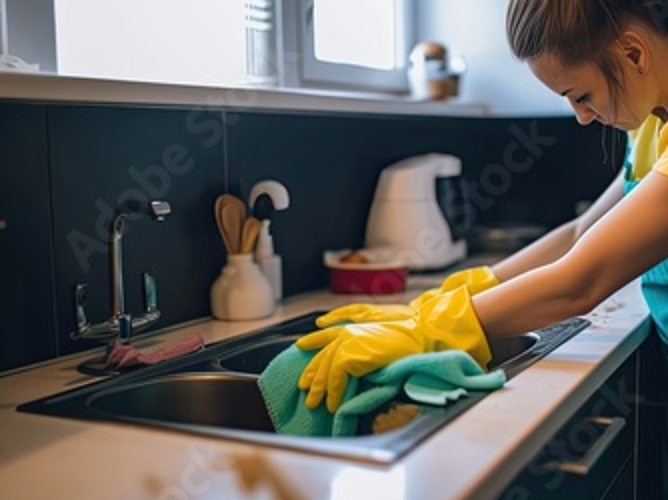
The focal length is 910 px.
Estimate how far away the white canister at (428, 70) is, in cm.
231.1
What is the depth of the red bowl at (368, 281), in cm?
183.1
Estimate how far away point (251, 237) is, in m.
1.594
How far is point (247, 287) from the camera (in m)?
1.557
